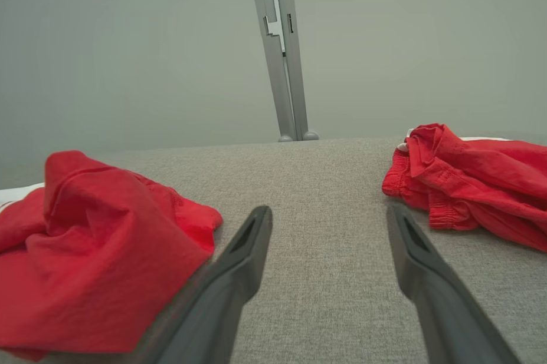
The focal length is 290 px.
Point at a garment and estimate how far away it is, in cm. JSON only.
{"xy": [88, 256], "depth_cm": 15.8}
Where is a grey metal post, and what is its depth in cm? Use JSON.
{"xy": [283, 61], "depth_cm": 59.7}
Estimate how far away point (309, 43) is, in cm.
57.7
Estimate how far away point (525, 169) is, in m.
0.205
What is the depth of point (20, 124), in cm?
65.7
